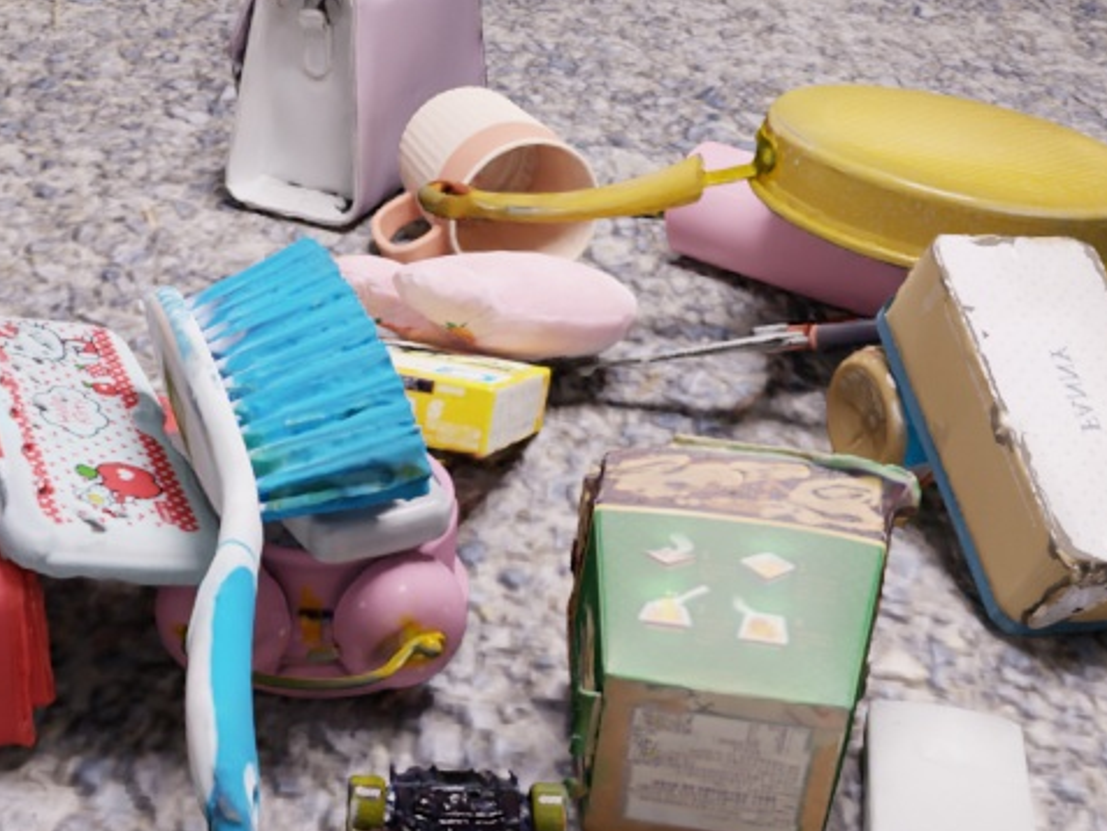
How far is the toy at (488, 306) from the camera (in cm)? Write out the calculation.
Opposite edges: (343, 275), (637, 312)
True size ≈ 14.0 cm
Size in pixels = √((637 - 343)² + (312 - 275)²) = 296 px
Focal length ≈ 2130 px
Distance = focal length · true size / size in pixels = 2130 · 14.0 / 296 = 100.7 cm
